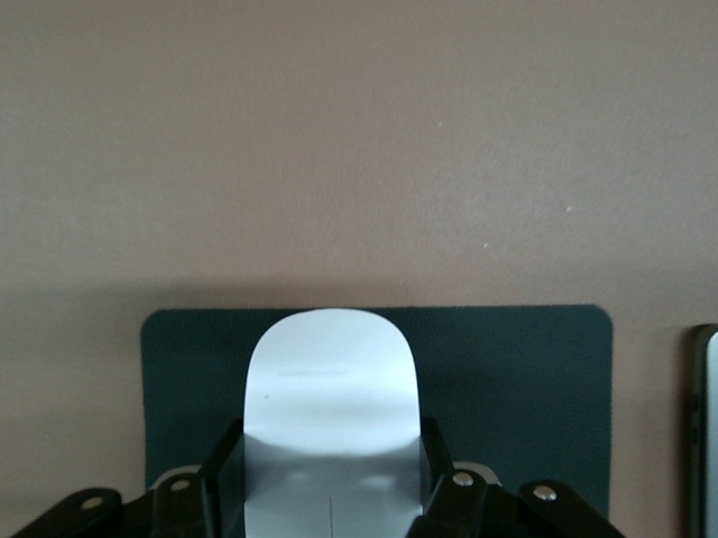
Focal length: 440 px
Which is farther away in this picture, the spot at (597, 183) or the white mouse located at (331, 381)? The spot at (597, 183), it's more distant.
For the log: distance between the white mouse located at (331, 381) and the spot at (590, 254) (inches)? 5.0in
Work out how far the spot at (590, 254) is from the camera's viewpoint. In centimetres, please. Its depth is about 18.9cm.
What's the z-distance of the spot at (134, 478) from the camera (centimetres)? About 19.4cm from the camera.
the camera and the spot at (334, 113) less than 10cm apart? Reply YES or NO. NO
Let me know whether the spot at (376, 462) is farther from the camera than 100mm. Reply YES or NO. YES
